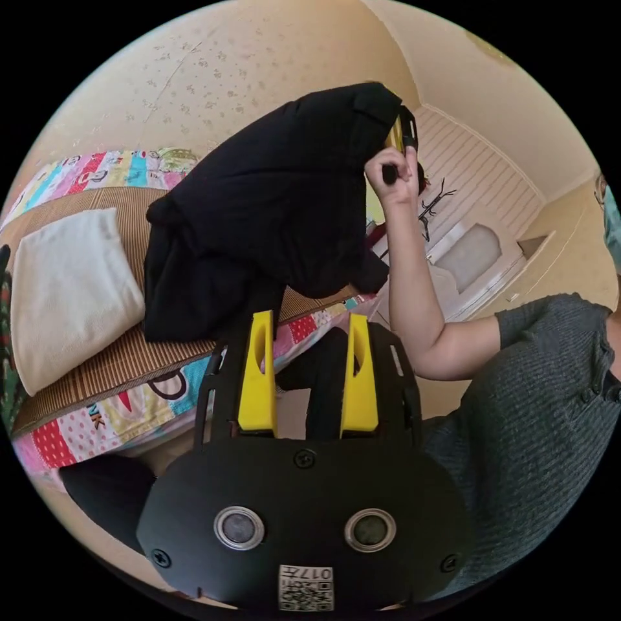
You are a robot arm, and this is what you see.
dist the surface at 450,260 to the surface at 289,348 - 267.8 cm.
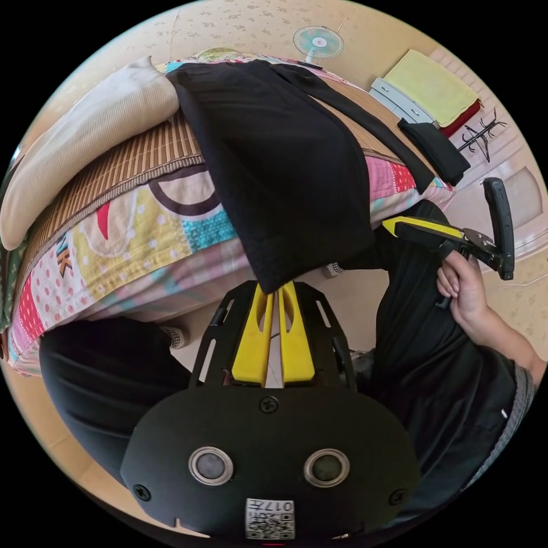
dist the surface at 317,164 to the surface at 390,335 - 32.5 cm.
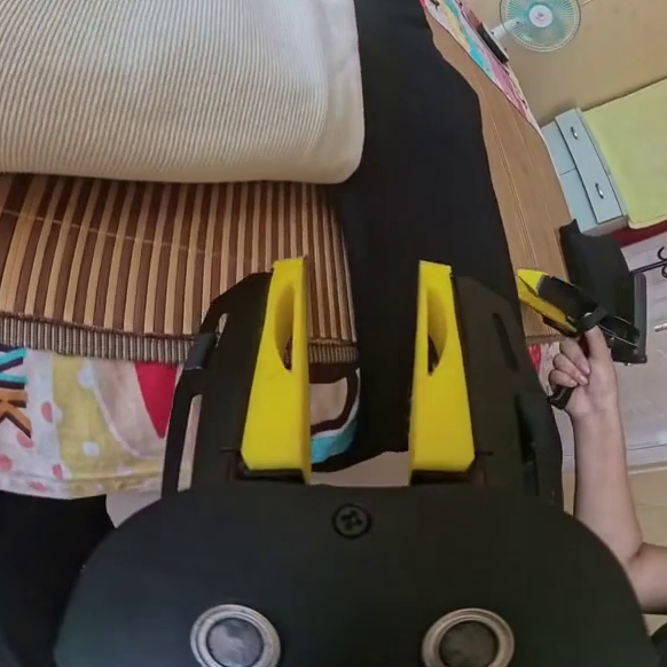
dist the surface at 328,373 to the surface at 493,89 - 111.1 cm.
